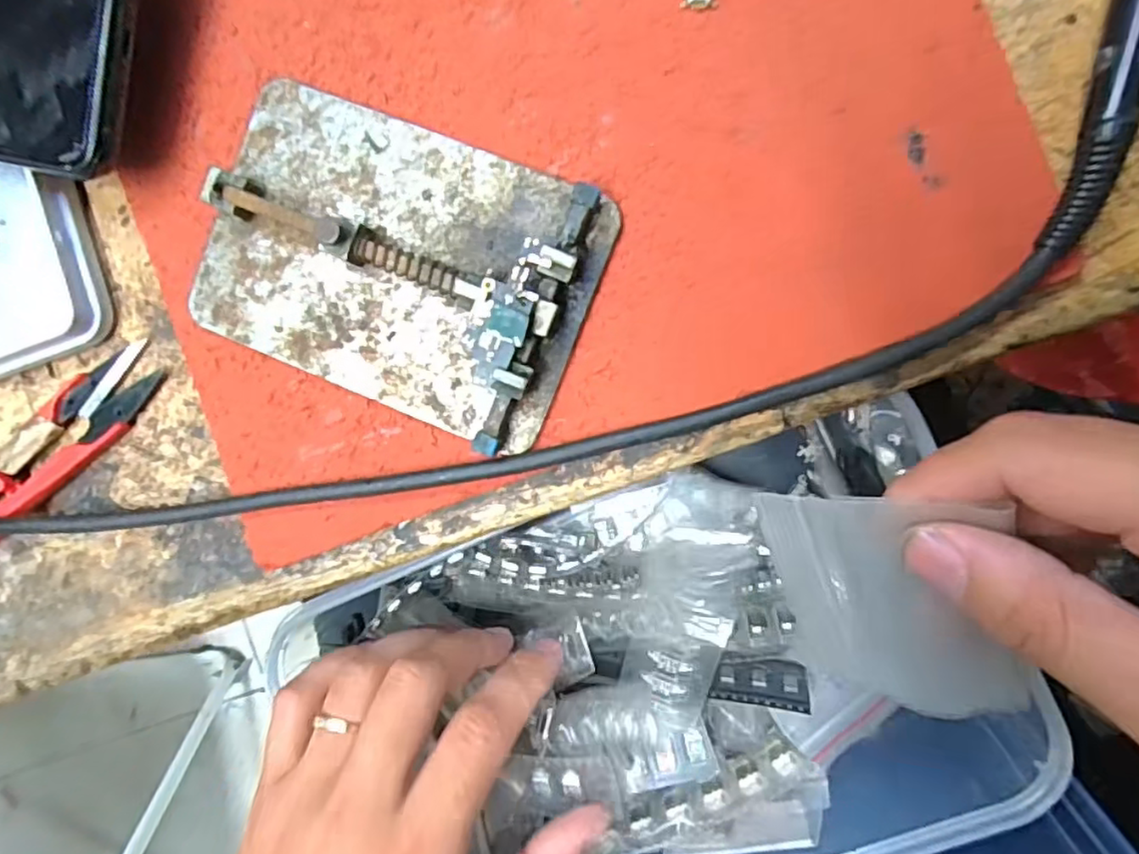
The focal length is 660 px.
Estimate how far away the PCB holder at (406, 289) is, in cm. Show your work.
Opposite edges: (205, 183), (580, 335)
Actual size ≈ 11.8 cm
Apparent size = √((580 - 205)² + (335 - 183)²) = 405 px
Distance = focal length × actual size / apparent size = 660 × 11.8 / 405 = 19.2 cm
